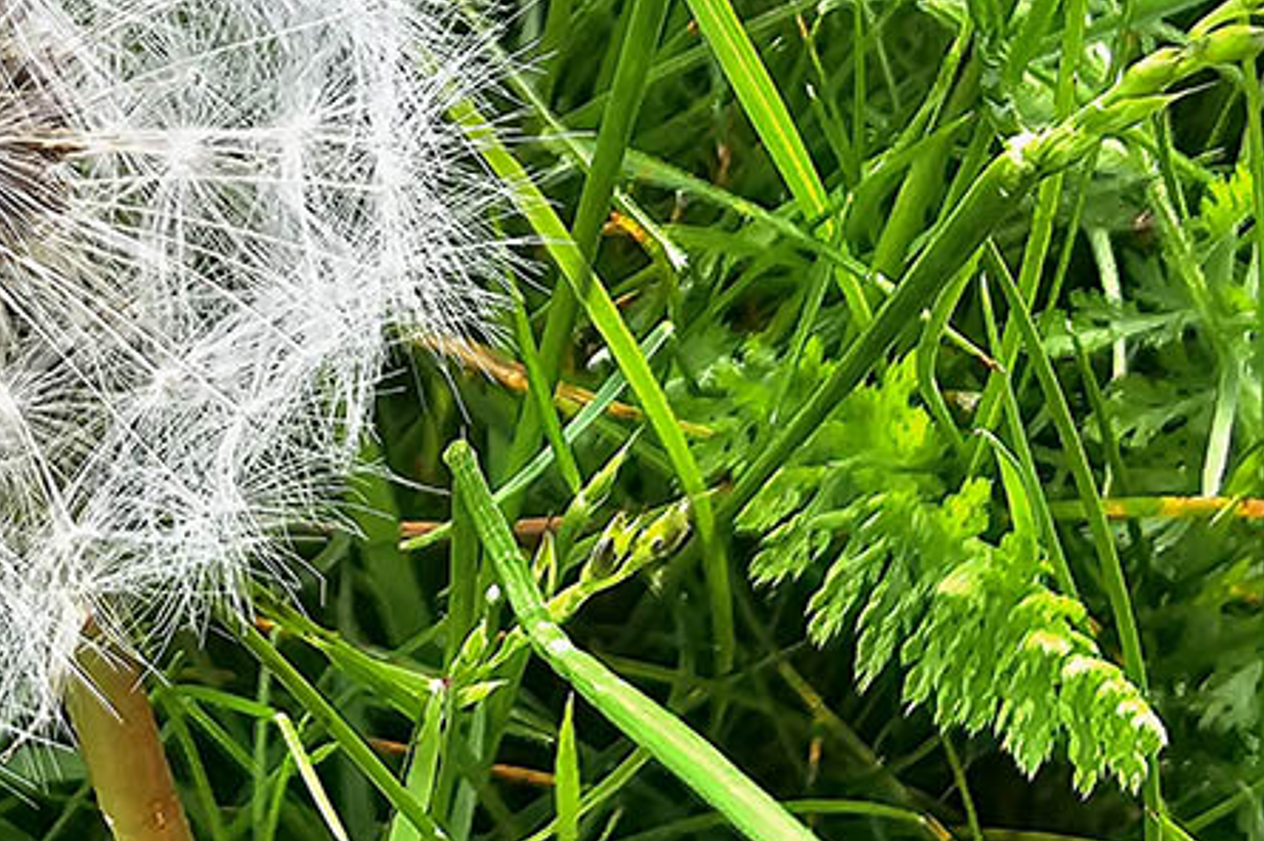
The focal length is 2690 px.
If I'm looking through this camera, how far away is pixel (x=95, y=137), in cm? 9.6 cm.
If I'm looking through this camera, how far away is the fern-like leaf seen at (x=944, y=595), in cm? 9.3 cm.
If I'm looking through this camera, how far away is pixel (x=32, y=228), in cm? 9.5 cm.
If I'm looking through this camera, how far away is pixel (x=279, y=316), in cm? 9.9 cm.
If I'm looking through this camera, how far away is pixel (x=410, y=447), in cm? 12.1 cm.
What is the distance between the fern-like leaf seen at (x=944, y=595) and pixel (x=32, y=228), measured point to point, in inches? 1.3 in.
